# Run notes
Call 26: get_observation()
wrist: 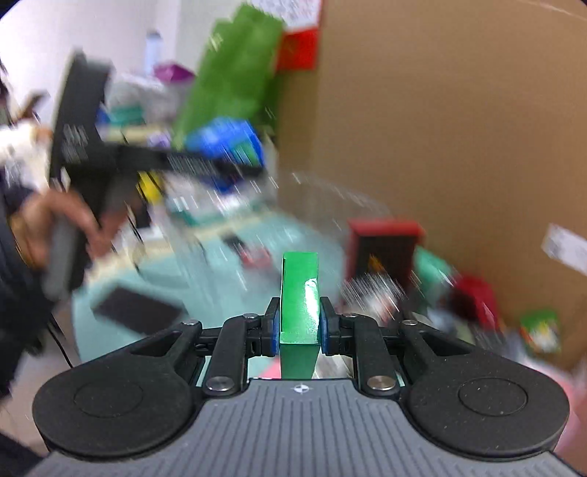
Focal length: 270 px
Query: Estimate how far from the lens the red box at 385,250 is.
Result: 349 mm
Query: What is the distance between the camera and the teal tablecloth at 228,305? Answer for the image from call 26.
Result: 365 mm
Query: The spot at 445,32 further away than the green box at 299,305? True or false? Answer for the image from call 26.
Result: true
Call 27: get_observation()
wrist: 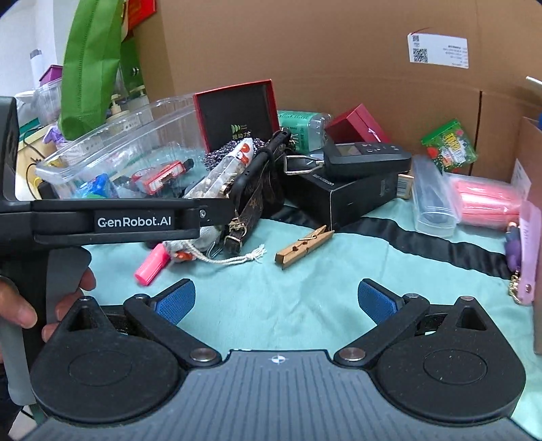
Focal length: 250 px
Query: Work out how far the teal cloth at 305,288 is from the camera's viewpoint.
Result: 190 mm
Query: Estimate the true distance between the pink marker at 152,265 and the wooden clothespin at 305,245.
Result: 140 mm
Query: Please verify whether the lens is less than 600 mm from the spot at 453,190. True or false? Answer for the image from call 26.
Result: true
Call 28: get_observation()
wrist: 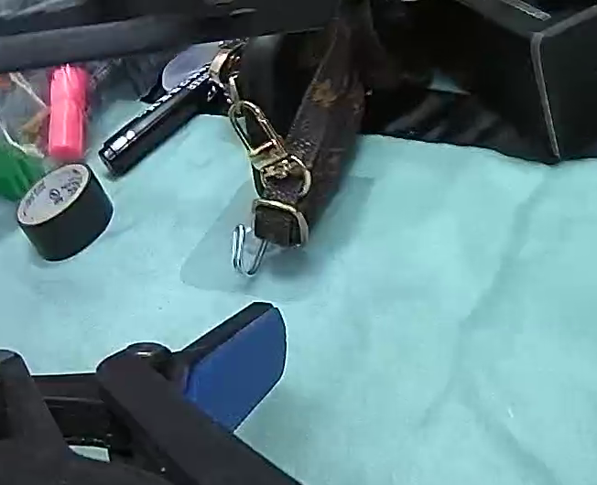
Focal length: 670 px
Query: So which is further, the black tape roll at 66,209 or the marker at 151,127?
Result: the marker
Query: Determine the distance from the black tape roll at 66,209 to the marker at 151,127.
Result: 62 mm
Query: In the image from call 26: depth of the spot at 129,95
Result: 817 mm
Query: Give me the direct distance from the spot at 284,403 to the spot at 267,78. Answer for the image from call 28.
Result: 89 mm
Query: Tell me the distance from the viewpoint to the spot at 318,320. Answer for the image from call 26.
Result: 124 mm
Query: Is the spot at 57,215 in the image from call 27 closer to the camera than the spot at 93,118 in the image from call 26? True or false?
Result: true
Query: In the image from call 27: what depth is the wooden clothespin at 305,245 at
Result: 216 mm
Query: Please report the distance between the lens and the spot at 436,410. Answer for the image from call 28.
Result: 157 mm
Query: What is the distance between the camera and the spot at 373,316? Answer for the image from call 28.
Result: 187 mm
